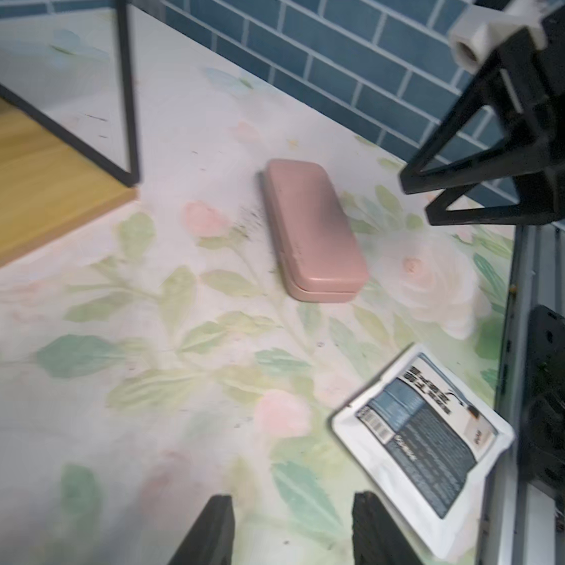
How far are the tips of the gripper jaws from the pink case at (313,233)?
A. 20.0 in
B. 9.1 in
B.
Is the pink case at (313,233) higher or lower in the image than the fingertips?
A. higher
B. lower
A.
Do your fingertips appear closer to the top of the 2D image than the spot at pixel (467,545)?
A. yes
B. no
A.
